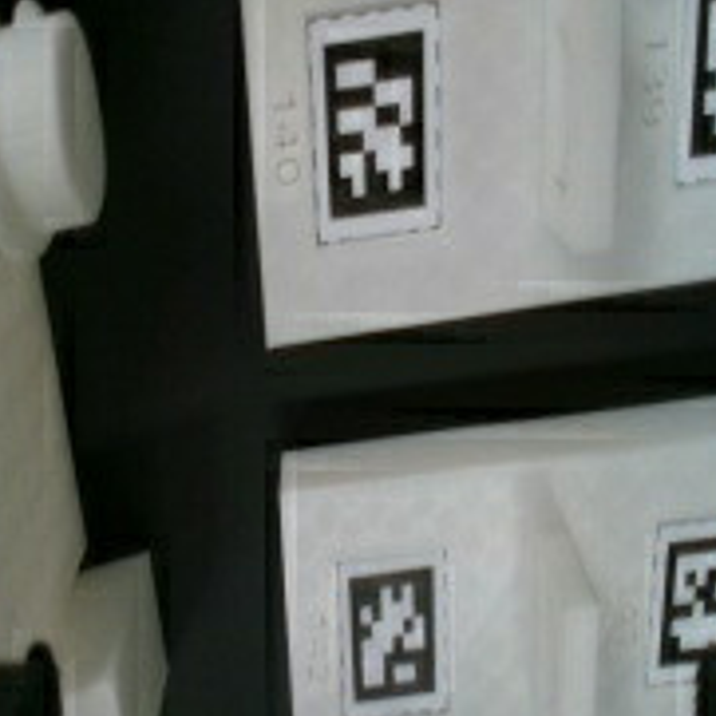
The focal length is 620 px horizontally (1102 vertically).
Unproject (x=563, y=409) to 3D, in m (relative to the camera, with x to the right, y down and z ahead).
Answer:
(0.050, 0.007, 0.154)

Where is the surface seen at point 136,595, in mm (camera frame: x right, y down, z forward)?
(-52, 31, 144)

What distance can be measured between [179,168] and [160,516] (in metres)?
0.049

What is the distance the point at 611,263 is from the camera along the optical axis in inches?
5.28

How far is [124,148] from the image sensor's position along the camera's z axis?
0.444 feet

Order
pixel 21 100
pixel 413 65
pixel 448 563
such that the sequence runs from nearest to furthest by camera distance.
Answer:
pixel 21 100
pixel 413 65
pixel 448 563

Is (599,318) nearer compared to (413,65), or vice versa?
(413,65)

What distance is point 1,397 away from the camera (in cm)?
11.9

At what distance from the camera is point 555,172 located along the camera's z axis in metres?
0.122

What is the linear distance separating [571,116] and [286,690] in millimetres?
106

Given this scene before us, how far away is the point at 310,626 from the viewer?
147 millimetres

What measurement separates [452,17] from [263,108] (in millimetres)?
39

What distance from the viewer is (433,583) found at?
147 millimetres

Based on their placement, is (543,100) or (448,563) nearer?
(543,100)

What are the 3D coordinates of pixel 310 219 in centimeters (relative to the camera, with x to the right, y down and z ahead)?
(-1.0, -1.6, 12.9)

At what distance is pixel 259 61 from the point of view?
123 millimetres

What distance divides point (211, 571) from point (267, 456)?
0.023 metres

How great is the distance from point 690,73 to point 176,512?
4.95 inches

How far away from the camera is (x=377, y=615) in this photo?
0.148m

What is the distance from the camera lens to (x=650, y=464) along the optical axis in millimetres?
144

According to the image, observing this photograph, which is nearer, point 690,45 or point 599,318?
point 690,45

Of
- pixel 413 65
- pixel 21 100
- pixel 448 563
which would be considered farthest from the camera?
pixel 448 563

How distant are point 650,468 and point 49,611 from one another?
134mm
